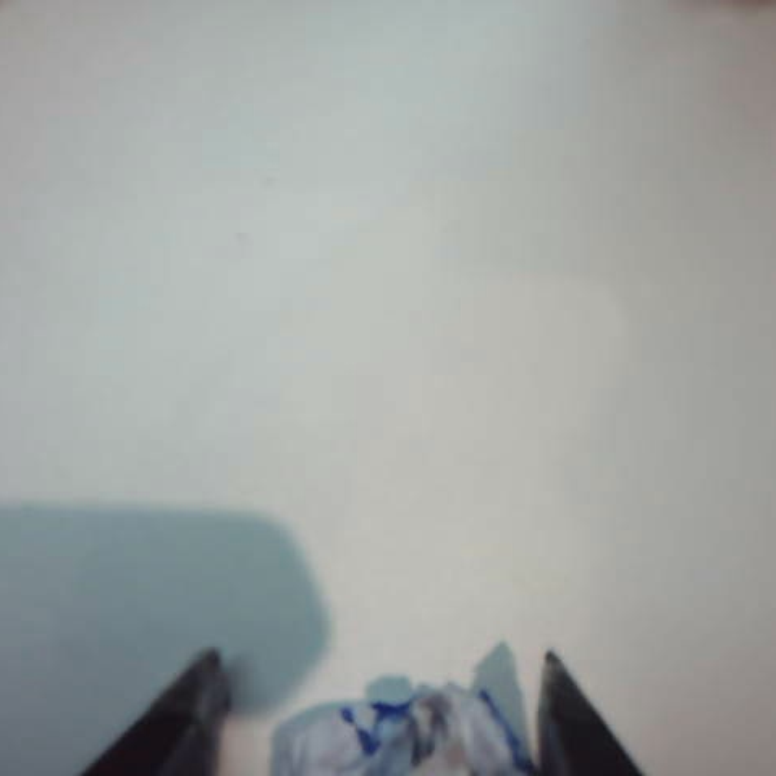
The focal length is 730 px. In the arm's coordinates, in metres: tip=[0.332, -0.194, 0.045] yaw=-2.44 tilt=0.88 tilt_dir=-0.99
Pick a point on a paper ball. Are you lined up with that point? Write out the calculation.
Paper ball: pixel (403, 736)
Going straight down, the gripper lands at: (369, 681)
Error right in the image: about 0.006 m
Error up in the image: about -0.007 m
Image right, in the arm's axes = (cos(yaw), sin(yaw)) = (cos(-2.44), sin(-2.44)) = (-0.764, -0.645)
Image up, in the arm's axes = (-sin(yaw), cos(yaw)) = (0.645, -0.764)
Move = error right * image right + error up * image up = 0.006 * (-0.764, -0.645) + (-0.007) * (0.645, -0.764) = (-0.009, 0.001) m
Target = tip + move = (0.332, -0.194) + (-0.009, 0.001) = (0.323, -0.193) m
Length of the move = sqrt((-0.009)^2 + 0.001^2) = 0.009 m
Lined up (within 0.02 m)? 0.009 < 0.02, so yes
